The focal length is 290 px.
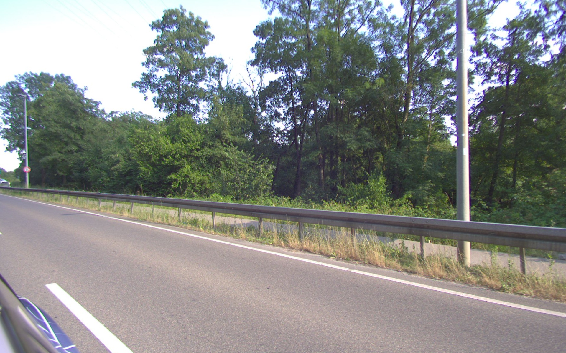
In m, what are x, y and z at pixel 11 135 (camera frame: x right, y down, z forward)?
(-48.79, -7.11, 53.73)

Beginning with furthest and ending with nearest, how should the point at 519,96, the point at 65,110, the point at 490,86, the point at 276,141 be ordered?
the point at 65,110 > the point at 276,141 > the point at 519,96 > the point at 490,86

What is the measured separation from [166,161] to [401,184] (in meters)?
13.7

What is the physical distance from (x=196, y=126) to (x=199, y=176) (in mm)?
4113

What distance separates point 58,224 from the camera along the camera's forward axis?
1020 centimetres

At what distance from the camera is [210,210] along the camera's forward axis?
8811mm

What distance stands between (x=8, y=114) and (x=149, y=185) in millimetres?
53421

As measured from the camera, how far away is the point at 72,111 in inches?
1356

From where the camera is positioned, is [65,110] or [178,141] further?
[65,110]

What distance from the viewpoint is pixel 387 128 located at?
20163 mm

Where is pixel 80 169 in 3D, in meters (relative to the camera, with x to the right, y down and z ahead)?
(-22.42, -0.64, 33.20)

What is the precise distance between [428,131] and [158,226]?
610 inches

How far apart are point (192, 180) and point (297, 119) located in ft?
37.8

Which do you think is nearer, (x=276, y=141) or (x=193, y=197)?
(x=193, y=197)

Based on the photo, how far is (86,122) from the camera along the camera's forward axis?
118 feet

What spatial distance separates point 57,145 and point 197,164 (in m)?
27.9

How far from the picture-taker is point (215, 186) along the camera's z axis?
18.2 m

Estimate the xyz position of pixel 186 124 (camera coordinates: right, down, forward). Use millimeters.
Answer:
(-6147, -3329, 19705)

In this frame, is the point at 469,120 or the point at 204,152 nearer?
the point at 204,152

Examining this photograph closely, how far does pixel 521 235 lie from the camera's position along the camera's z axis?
416cm

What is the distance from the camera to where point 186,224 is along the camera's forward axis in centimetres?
975

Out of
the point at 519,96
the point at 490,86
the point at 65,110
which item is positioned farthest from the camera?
the point at 65,110

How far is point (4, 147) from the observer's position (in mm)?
52502
